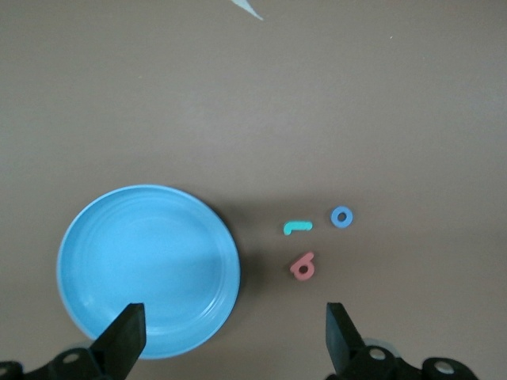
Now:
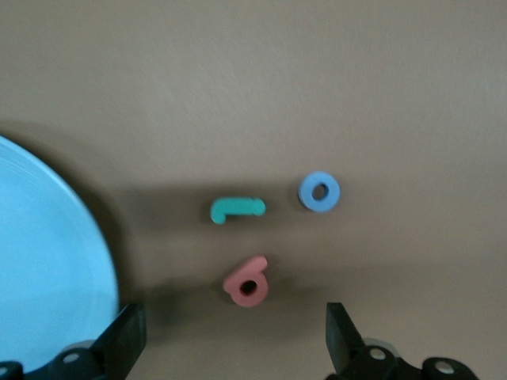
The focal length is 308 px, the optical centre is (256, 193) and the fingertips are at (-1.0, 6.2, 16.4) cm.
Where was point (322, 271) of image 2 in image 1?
[344, 260]
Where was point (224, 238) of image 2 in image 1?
[290, 242]
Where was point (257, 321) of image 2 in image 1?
[308, 288]
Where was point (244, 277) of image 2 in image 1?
[301, 263]
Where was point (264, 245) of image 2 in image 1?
[311, 245]
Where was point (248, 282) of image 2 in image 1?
[303, 266]
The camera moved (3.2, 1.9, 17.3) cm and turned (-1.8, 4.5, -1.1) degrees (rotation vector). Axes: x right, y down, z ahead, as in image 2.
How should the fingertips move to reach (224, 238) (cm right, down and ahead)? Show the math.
Same point in image 1: (290, 242)
Lens distortion: small
Corrected for the turn = (290, 242) rotated by (1.8, -4.5, 1.1) degrees = (265, 232)
Disparity in x = 265 - 224 = 41 px
Pixels from centre = 265 - 256 = 9 px
Depth = (focal length × move right - pixels from centre × move ahead) / disparity = (308 × 3.2 - 9 × 17.3) / 41 = (985.6 - 155.7) / 41 = 829.9 / 41 = 20.2 cm
Right of the camera = (x - centre x) × depth / focal length = (224 - 256) × 20.2 / 308 = -2.1 cm
Down from the camera = (y - centre y) × depth / focal length = (238 - 193) × 20.2 / 308 = 3.0 cm
From the fingertips = (right, down, depth) - fingertips = (-2.1, 3.0, 20.2) - (-1.0, 6.2, 16.4) = (-1.1, -3.2, 3.8) cm
Between the fingers? no
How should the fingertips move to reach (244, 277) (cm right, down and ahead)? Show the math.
Same point in image 1: (301, 263)
Lens distortion: small, but the parallax is too slight for a reliable depth
Estimated depth ≈ 19.5 cm
Right of the camera = (x - centre x) × depth / focal length = (244 - 256) × 19.5 / 308 = -0.8 cm
Down from the camera = (y - centre y) × depth / focal length = (277 - 193) × 19.5 / 308 = 5.3 cm
From the fingertips = (right, down, depth) - fingertips = (-0.8, 5.3, 19.5) - (-1.0, 6.2, 16.4) = (0.2, -0.9, 3.1) cm
Between the fingers? no
